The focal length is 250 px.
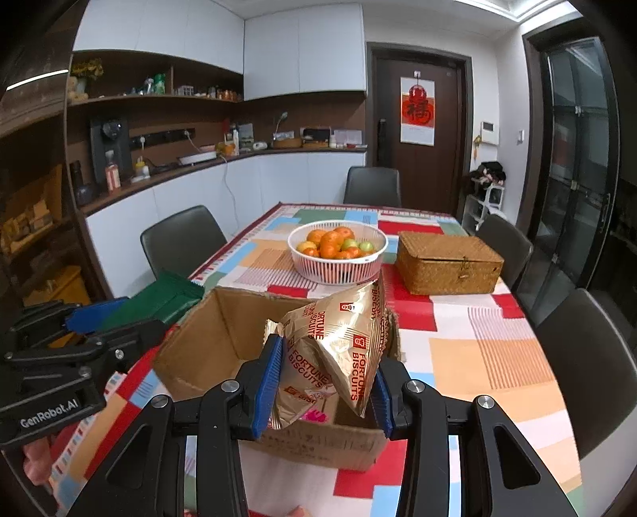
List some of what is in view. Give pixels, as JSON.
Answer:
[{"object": "green packets", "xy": [167, 298]}]

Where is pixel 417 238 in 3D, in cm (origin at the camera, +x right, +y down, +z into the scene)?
(23.6, -8.8, 57.2)

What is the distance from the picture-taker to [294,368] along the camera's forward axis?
106mm

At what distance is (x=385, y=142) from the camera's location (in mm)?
2020

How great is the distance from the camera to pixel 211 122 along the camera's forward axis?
168.9 cm

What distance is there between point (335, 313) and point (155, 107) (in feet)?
5.99

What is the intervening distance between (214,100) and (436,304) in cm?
197.6

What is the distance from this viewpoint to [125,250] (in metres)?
0.79

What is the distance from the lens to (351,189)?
1.60 m

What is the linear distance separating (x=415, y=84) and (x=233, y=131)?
5.517 ft

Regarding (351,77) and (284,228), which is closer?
(284,228)

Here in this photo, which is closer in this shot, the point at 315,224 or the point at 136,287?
the point at 315,224

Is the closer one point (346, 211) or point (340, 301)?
point (340, 301)

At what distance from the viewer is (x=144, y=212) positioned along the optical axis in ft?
2.84

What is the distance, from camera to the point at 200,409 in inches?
2.55

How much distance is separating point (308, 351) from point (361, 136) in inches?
84.88

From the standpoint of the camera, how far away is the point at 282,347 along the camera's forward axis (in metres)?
0.12

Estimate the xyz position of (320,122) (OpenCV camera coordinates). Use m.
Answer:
(-0.018, -1.337, 1.874)
